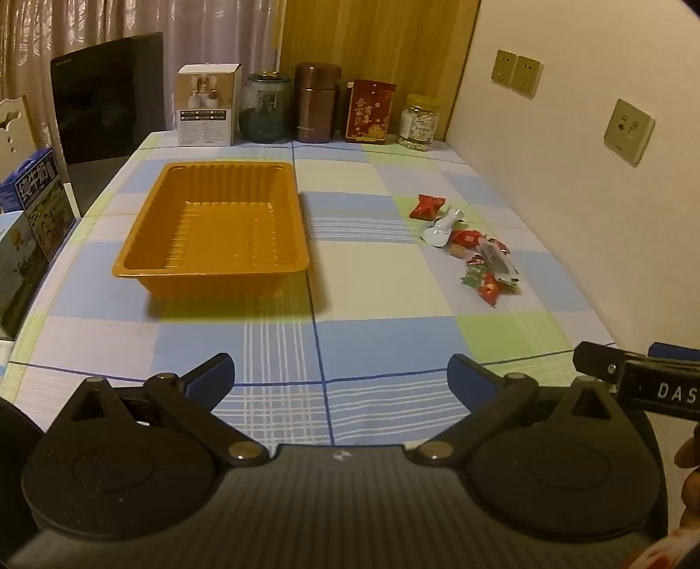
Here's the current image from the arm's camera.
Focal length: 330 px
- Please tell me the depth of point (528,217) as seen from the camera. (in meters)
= 0.618
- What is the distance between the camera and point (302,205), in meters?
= 0.544
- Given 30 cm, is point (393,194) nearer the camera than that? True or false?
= false
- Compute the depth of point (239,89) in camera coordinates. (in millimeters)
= 643
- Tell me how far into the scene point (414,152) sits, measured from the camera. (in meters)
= 0.808
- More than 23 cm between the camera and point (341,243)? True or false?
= true
